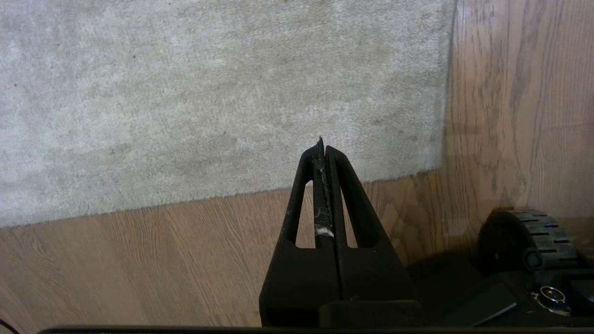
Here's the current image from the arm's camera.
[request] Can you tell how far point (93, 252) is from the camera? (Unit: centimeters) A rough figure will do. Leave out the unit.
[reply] 58
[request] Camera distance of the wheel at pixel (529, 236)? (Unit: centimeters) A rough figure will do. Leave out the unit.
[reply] 42
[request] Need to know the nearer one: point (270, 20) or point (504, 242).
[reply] point (270, 20)
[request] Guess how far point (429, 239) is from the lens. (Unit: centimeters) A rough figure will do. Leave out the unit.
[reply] 55
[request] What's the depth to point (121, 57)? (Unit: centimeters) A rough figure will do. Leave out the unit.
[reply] 42
